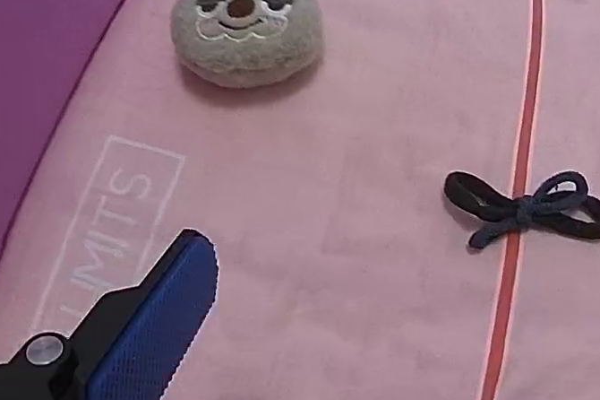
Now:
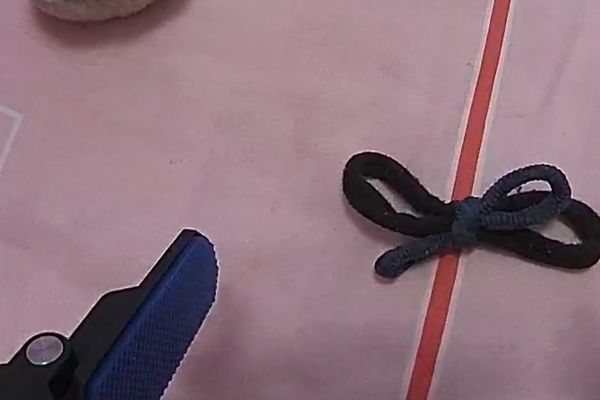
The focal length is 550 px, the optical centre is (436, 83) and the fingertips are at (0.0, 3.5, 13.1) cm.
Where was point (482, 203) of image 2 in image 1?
[533, 197]
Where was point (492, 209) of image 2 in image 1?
[540, 201]
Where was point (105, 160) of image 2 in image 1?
[264, 187]
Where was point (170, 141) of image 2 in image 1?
[312, 172]
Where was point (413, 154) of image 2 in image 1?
[484, 173]
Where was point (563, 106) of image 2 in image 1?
[579, 139]
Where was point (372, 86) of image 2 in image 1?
[452, 131]
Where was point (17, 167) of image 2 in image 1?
[184, 195]
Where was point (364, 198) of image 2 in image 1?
[461, 198]
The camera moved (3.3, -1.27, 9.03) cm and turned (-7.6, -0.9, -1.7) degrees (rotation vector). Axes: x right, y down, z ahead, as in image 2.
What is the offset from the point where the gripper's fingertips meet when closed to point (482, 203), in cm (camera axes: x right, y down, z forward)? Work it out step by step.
Same point in image 1: (533, 197)
Lens distortion: small
Corrected for the turn = (533, 197) rotated by (7.6, 0.9, 1.7) degrees = (538, 126)
Parallax in y = 126 - 203 = -77 px
Pixels from centre = 126 - 83 = 43 px
Depth = (focal length × move down - pixels from centre × move ahead) / parallax = (550 × (-1.27) - 43 × 9.03) / (-77) = (-698.5 - 388.29) / (-77) = -1086.79 / (-77) = 14.1 cm
Right of the camera = (x - centre x) × depth / focal length = (482 - 436) × 14.1 / 550 = 1.2 cm
Down from the camera = (y - centre y) × depth / focal length = (203 - 83) × 14.1 / 550 = 3.1 cm
Offset = (right, down, depth) - fingertips = (1.2, 3.1, 14.1) - (0.0, 3.5, 13.1) = (1.2, -0.4, 1.0) cm
If I closed now, would that point be between the fingertips? maybe
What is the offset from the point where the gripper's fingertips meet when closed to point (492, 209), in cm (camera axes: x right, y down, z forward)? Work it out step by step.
Same point in image 1: (540, 201)
Lens distortion: small
Corrected for the turn = (540, 201) rotated by (7.6, 0.9, 1.7) degrees = (544, 130)
Parallax in y = 130 - 209 = -79 px
Pixels from centre = 130 - 83 = 47 px
Depth = (focal length × move down - pixels from centre × move ahead) / parallax = (550 × (-1.27) - 47 × 9.03) / (-79) = (-698.5 - 424.41) / (-79) = -1122.91 / (-79) = 14.2 cm
Right of the camera = (x - centre x) × depth / focal length = (492 - 436) × 14.2 / 550 = 1.4 cm
Down from the camera = (y - centre y) × depth / focal length = (209 - 83) × 14.2 / 550 = 3.3 cm
Offset = (right, down, depth) - fingertips = (1.4, 3.3, 14.2) - (0.0, 3.5, 13.1) = (1.4, -0.2, 1.1) cm
If I closed now, would that point be between the fingertips? maybe
